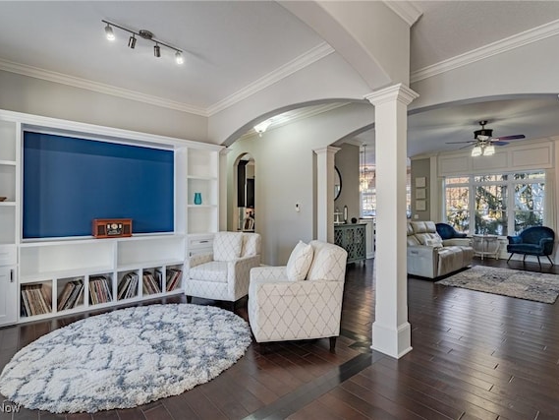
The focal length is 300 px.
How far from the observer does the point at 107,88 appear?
4118 millimetres

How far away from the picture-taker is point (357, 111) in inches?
173

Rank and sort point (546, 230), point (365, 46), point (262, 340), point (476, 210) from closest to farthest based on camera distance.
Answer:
point (365, 46)
point (262, 340)
point (546, 230)
point (476, 210)

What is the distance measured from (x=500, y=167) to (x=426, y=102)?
20.1 ft

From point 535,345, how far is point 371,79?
9.47 feet

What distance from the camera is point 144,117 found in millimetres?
4500

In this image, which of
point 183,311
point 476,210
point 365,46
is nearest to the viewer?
point 365,46

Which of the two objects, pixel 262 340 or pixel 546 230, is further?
pixel 546 230

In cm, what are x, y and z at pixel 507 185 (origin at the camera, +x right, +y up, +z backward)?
(595, 64, -770)

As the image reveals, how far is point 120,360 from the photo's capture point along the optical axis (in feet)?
7.79

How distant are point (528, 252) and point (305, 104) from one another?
6.47 m

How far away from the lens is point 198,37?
2.95 meters

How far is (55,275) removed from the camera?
11.3 ft

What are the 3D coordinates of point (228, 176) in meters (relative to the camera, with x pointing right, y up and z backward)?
(-1.17, 0.77, -6.79)

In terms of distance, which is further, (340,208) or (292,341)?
(340,208)

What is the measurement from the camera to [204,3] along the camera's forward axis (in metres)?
2.45

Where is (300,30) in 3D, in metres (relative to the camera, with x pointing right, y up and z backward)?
(0.20, 1.70, -2.80)

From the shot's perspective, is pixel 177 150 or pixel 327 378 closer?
pixel 327 378

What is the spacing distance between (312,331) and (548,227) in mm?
7346

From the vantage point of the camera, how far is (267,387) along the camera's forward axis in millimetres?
2107

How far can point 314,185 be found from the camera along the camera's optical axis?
5069 mm

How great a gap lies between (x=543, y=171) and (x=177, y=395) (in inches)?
352

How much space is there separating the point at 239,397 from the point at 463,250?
19.3 ft
